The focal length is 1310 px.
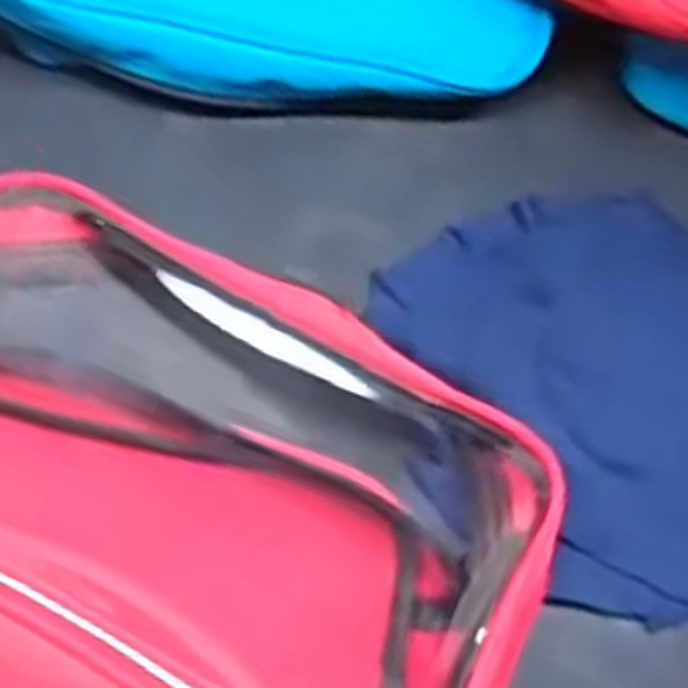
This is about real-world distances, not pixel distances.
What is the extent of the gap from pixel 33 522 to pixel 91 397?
0.159 ft

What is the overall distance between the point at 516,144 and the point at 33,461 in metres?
0.25

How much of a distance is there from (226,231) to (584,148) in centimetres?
15.9

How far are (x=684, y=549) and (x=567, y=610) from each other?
0.05 metres

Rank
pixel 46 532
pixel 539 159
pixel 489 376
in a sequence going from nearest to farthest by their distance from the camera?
pixel 46 532 → pixel 489 376 → pixel 539 159

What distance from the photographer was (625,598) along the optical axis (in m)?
0.49

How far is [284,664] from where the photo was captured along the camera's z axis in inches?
17.95

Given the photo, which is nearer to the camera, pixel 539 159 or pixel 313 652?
pixel 313 652

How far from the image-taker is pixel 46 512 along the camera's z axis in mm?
455

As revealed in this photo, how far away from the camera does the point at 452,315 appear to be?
1.721 feet

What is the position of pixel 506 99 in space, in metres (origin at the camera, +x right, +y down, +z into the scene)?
(0.070, -0.107, 0.581)

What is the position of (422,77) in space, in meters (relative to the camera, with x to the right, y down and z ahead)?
(0.032, -0.111, 0.548)

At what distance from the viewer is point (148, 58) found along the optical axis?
0.53m

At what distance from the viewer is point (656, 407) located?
0.51 metres

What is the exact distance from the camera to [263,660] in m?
0.46

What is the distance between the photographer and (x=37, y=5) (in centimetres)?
51.9

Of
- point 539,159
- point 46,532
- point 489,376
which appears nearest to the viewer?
point 46,532

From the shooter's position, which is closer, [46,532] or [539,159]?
[46,532]

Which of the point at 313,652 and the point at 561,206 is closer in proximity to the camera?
the point at 313,652

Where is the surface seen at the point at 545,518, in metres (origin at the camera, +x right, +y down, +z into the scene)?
(0.065, 0.057, 0.446)

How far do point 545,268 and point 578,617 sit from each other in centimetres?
13.8

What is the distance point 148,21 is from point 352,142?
10.2 cm

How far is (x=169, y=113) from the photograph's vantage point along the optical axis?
56.1 cm
